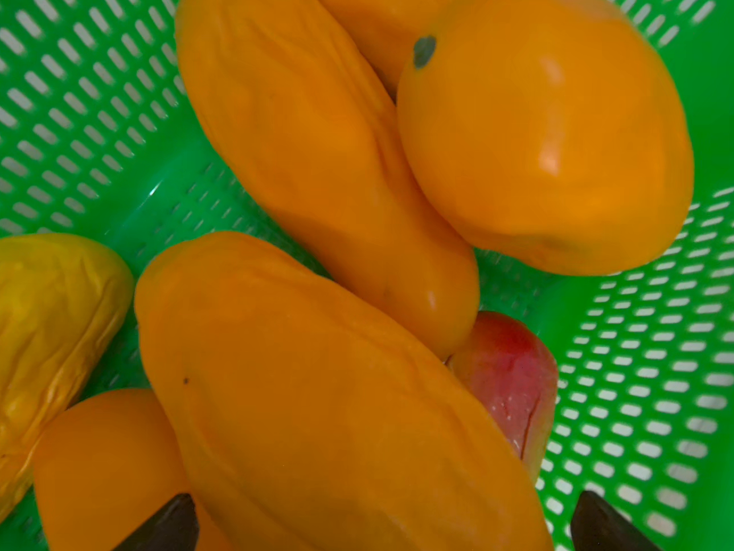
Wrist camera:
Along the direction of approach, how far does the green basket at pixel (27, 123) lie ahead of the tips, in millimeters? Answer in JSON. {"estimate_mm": 80}
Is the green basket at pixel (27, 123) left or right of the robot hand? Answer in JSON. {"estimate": "left"}
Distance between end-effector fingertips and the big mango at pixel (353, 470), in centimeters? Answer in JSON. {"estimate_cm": 2.8}
